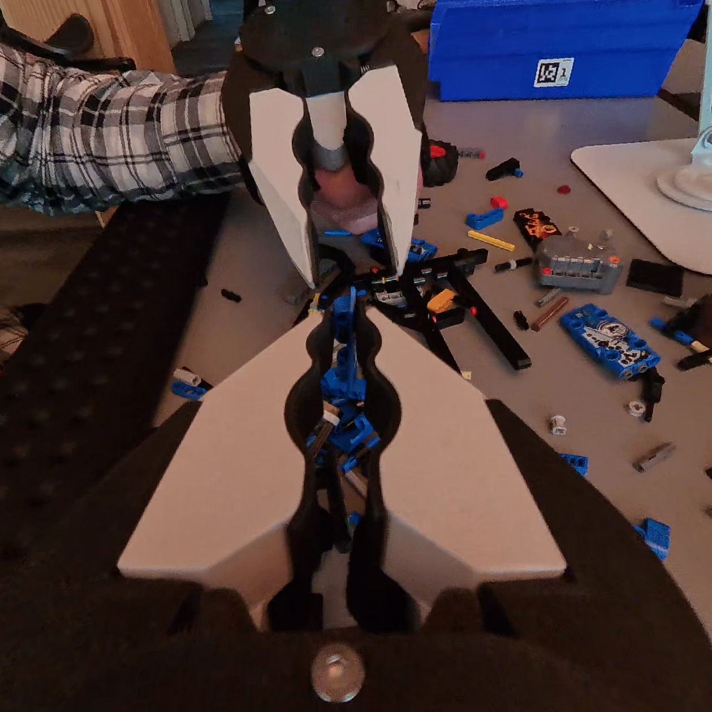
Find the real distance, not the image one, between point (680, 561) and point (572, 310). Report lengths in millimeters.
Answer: 150 mm
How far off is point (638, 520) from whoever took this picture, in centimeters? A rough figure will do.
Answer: 20 cm
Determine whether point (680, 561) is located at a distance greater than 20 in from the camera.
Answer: no
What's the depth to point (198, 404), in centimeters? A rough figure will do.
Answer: 9 cm
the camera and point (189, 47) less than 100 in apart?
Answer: no
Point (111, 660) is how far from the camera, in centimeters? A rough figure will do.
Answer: 5 cm
